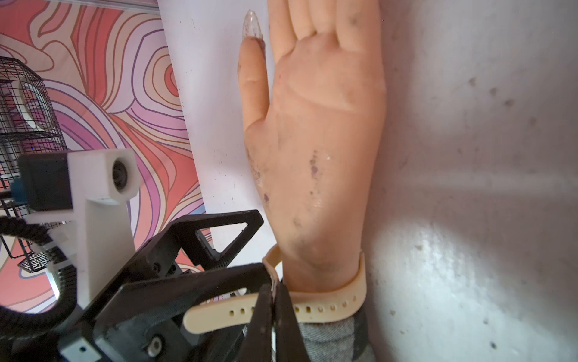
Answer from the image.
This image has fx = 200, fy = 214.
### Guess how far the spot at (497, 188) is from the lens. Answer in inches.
2.6 in.

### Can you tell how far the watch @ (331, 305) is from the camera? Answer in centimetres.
9.7 cm.

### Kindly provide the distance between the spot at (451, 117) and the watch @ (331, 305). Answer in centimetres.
8.8 cm.

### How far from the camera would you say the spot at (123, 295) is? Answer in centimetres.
10.3 cm.

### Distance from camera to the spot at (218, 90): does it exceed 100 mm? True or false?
True.

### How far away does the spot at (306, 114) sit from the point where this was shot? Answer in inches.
3.2 in.

